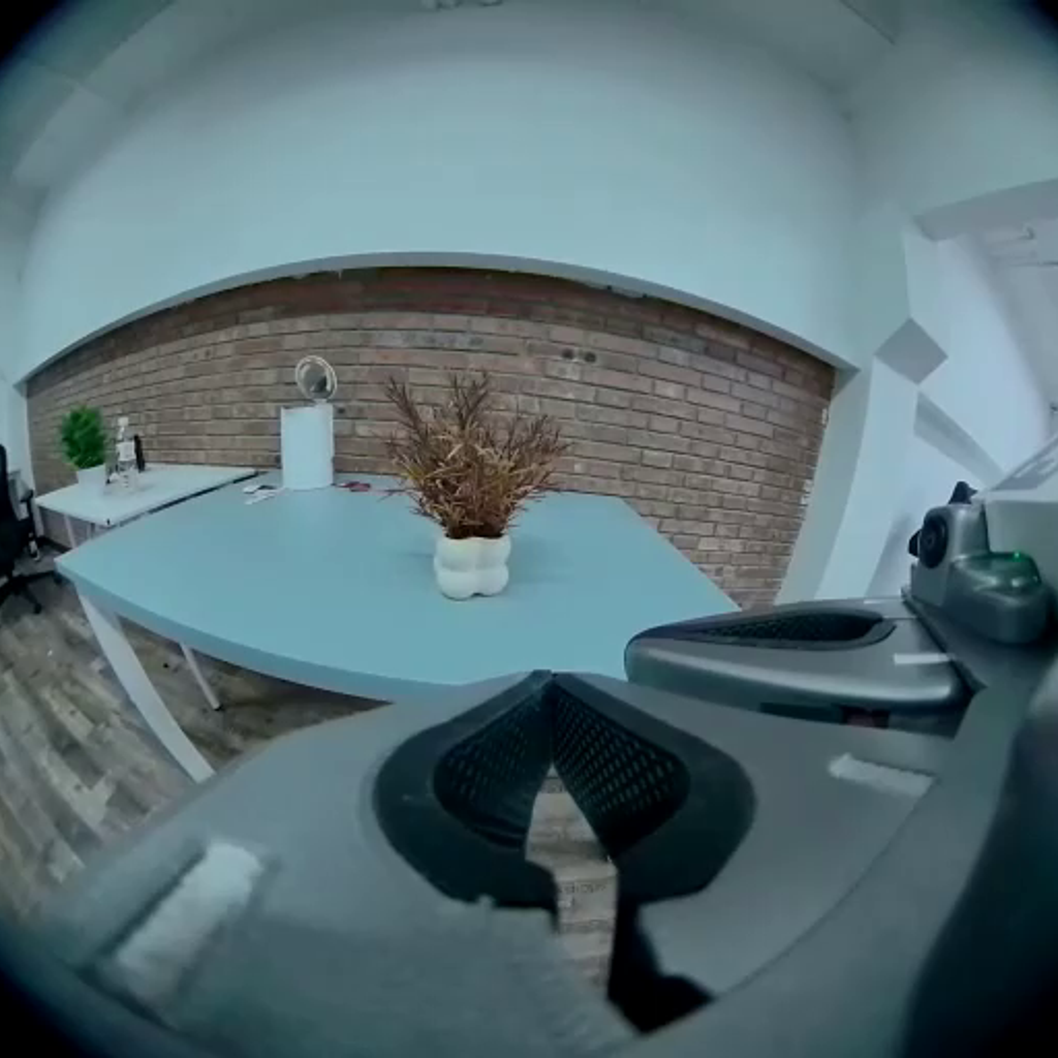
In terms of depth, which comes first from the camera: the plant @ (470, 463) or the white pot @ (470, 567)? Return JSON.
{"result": "plant"}
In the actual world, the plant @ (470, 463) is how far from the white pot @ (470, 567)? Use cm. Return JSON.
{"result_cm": 12}
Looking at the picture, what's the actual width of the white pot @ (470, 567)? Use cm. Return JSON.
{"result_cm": 9}
